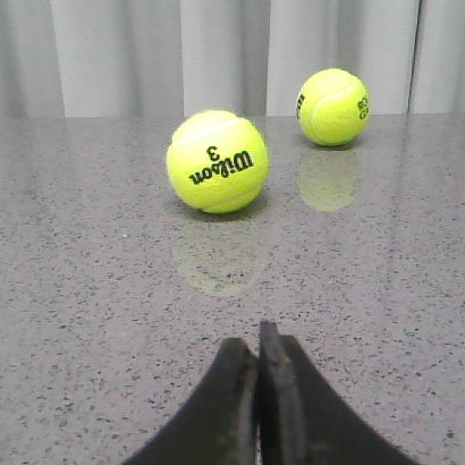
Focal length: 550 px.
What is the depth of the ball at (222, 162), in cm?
37.0
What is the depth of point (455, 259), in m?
0.32
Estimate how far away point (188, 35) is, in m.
0.61
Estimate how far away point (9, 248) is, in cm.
35.4
